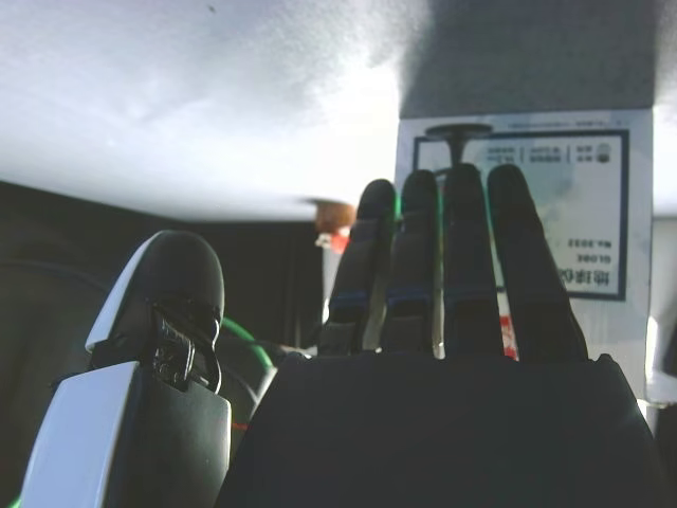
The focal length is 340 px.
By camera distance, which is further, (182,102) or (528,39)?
(182,102)

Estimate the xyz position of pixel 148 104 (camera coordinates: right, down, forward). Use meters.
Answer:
(-0.140, -0.107, 0.228)

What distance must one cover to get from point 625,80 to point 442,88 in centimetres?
8.4

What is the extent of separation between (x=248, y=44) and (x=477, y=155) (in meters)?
0.13

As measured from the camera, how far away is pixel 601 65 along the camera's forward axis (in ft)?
0.49

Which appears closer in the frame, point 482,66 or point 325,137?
point 482,66

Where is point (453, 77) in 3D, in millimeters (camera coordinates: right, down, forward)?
(47, -92, 169)

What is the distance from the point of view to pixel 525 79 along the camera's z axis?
16.5 cm

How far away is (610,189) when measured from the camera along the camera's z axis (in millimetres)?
179

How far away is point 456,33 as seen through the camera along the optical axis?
140 mm

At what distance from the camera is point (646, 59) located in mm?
142

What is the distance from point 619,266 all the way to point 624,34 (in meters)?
0.11

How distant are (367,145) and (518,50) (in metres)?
0.13

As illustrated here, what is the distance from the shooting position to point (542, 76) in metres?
0.16

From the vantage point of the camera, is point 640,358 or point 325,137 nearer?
point 640,358

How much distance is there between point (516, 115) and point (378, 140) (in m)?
0.09

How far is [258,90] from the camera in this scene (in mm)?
199

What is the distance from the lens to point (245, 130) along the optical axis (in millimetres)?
254

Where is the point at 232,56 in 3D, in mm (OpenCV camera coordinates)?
(-63, -103, 170)

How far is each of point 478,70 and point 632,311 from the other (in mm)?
143

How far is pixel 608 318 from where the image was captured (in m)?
0.17
